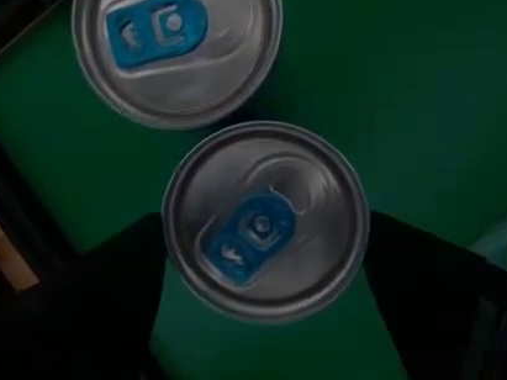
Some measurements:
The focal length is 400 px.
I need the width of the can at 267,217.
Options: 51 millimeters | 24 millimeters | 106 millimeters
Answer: 51 millimeters
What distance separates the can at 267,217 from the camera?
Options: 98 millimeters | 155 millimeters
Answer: 98 millimeters
